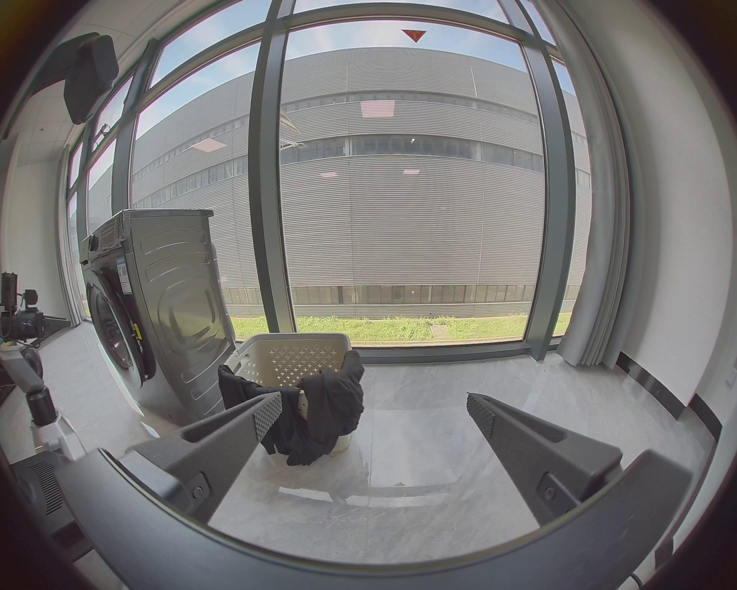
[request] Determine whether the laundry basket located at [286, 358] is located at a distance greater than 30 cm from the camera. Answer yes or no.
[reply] yes
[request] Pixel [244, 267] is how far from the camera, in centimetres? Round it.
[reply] 99 cm
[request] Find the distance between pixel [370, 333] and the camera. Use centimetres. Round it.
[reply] 109 cm
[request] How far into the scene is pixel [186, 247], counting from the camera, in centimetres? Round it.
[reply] 55 cm
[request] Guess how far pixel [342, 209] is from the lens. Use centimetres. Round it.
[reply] 90 cm
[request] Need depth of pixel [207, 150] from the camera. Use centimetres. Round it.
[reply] 79 cm
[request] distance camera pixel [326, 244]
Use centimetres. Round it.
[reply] 95 cm
